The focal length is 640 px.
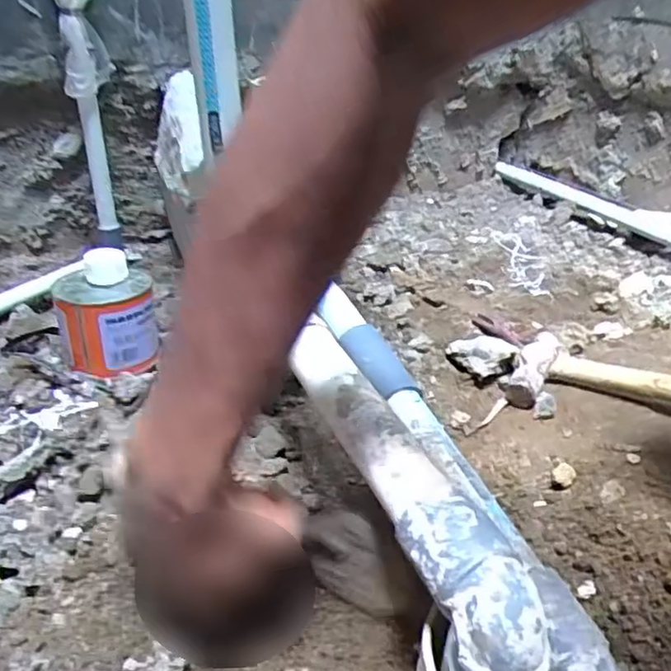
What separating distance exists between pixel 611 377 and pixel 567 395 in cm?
5.0

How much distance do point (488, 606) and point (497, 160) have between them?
1029mm

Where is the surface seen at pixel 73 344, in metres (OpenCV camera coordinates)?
(-0.281, 0.010, 0.687)

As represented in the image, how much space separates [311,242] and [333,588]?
0.289 m

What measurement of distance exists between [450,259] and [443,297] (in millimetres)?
140

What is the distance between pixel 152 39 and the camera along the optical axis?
2.794 feet

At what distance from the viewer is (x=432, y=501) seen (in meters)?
0.358

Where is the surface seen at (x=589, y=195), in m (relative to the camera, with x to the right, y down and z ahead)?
(0.434, -0.238, 1.092)

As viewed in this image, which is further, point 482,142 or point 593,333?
point 482,142

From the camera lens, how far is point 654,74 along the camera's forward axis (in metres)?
0.938

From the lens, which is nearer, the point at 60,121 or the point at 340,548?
the point at 340,548

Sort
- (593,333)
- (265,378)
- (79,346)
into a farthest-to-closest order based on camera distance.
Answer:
(593,333) → (79,346) → (265,378)

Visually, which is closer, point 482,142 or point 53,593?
point 53,593

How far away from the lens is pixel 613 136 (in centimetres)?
104.9

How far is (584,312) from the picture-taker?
85.9 centimetres

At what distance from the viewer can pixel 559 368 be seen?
2.298 ft

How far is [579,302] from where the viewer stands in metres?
0.878

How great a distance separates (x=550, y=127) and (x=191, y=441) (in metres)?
1.053

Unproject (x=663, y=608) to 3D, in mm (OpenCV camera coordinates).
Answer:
(233, 195, 456)

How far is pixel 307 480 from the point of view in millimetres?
591

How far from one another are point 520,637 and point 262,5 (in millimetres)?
908

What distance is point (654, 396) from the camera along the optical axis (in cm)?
64.4

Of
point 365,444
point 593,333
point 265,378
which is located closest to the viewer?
point 265,378
